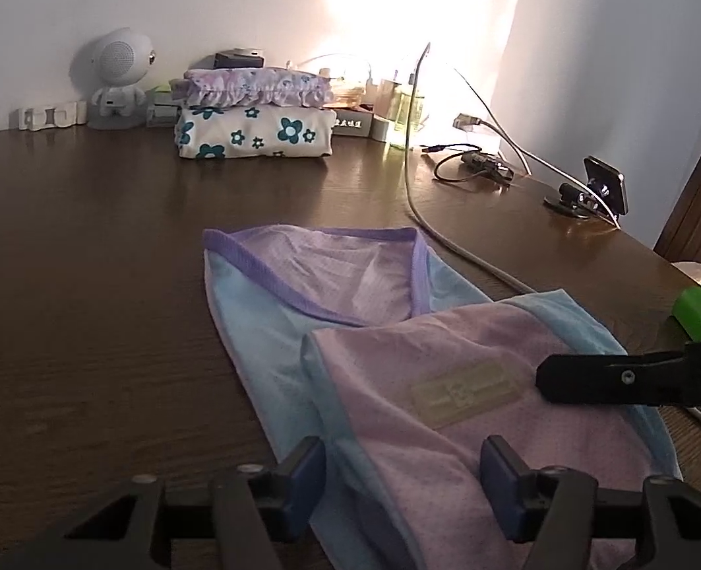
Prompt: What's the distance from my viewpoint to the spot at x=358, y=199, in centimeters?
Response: Approx. 43.0 cm.

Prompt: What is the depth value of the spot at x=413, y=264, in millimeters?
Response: Approx. 307 mm.

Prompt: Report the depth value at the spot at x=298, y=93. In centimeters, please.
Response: Approx. 46.8 cm.

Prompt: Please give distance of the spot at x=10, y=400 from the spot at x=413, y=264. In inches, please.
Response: Approx. 9.4 in.

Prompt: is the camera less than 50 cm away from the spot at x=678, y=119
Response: No.

